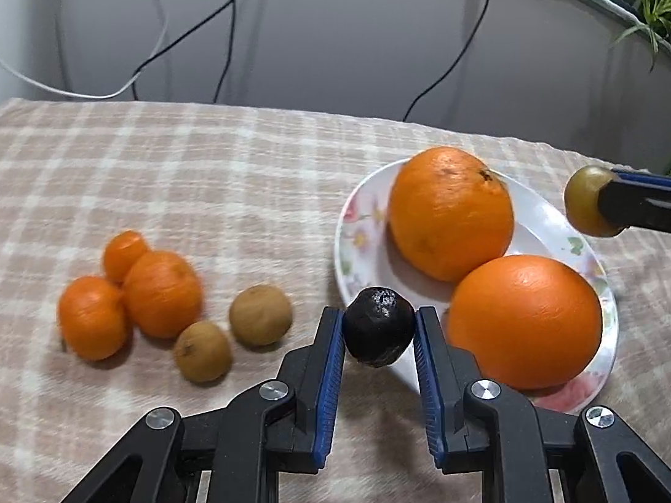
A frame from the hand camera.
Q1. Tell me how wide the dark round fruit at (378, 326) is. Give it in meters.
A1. Close to 0.023 m.

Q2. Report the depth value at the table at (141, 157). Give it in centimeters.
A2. Estimated at 22.2 cm.

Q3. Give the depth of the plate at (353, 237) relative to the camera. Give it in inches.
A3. Approximately 7.5 in.

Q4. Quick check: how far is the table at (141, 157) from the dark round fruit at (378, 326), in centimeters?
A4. approx 21.2 cm

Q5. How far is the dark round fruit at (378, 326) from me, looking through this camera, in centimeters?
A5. The dark round fruit at (378, 326) sits about 11.0 cm away.

